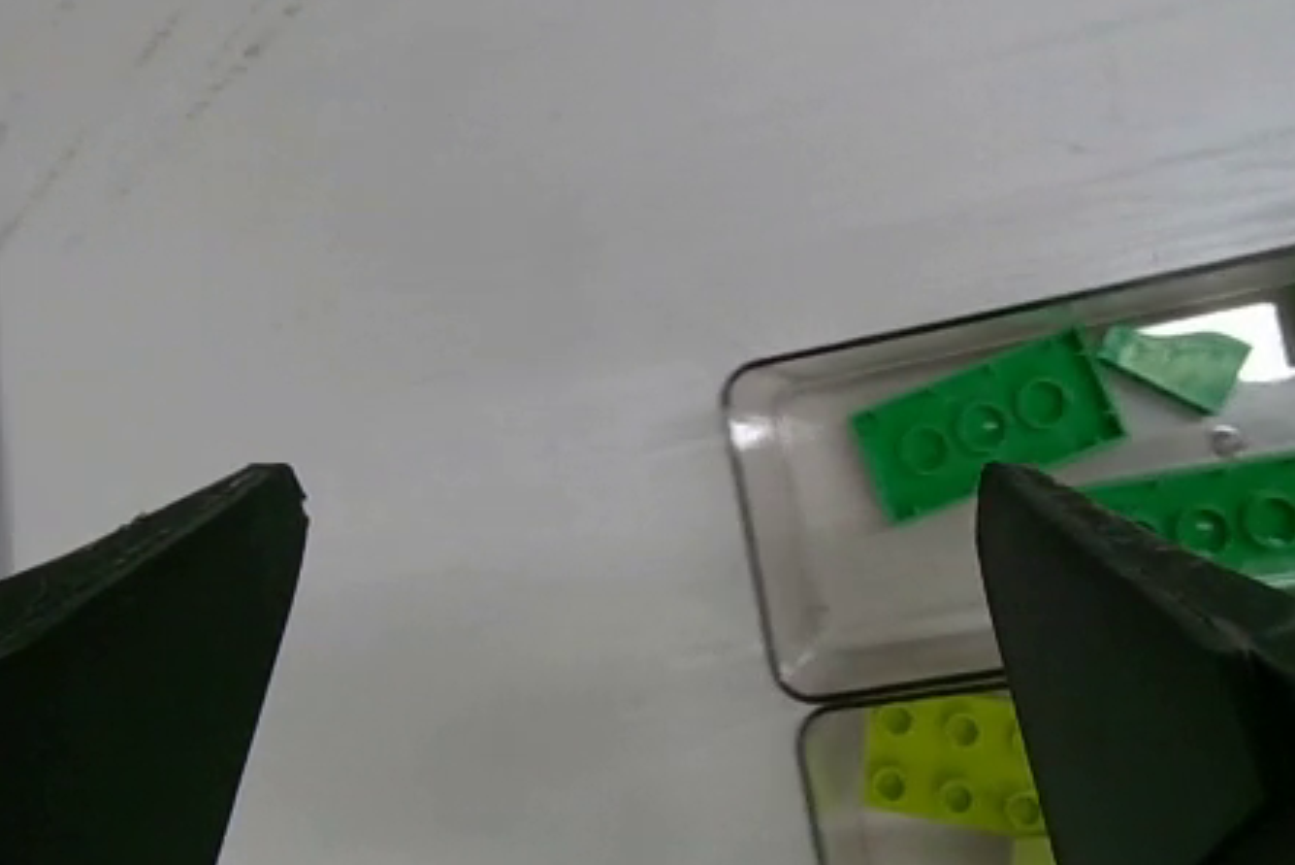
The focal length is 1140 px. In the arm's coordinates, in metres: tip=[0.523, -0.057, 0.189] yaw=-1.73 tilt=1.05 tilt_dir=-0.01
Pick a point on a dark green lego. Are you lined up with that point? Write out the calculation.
Dark green lego: pixel (1025, 406)
Spot straight below the gripper: (815, 502)
Offset right in the image ~ 0.056 m
Offset up in the image ~ 0.023 m
Image right, in the arm's axes = (cos(yaw), sin(yaw)) = (cos(-1.73), sin(-1.73)) = (-0.159, -0.987)
Image up, in the arm's axes = (-sin(yaw), cos(yaw)) = (0.987, -0.159)
Move = offset right * image right + offset up * image up = 0.056 * (-0.159, -0.987) + 0.023 * (0.987, -0.159) = (0.014, -0.059) m
New position = tip + move = (0.523, -0.057) + (0.014, -0.059) = (0.537, -0.116) m
Distance to move = sqrt(0.014**2 + (-0.059)**2) = 0.061 m
Lined up (within 0.02 m)? 0.061 >= 0.02, so no
